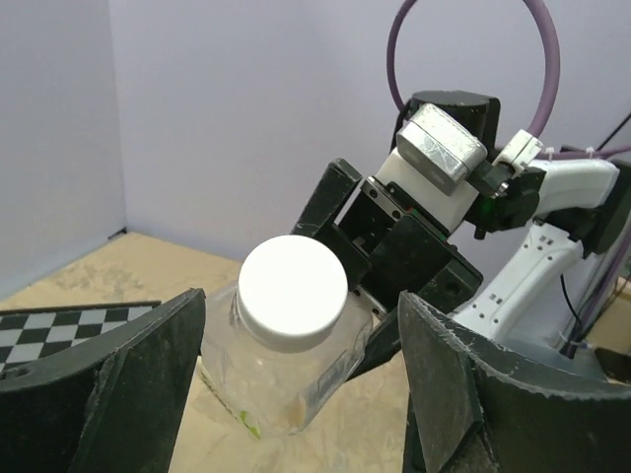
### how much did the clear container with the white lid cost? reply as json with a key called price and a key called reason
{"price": null, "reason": "can't tell the price from a photo"}

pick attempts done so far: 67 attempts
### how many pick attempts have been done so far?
67 attempts have been done so far.

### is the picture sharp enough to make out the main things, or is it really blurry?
sharp enough, just a bit soft

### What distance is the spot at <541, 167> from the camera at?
37.8 centimetres

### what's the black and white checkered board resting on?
it's resting on the tan, wood-looking surface.

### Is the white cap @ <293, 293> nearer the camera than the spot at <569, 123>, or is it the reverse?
The white cap @ <293, 293>

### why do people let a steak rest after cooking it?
resting helps the meat hold onto its juices when you cut it.

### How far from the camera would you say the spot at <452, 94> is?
28.9 centimetres

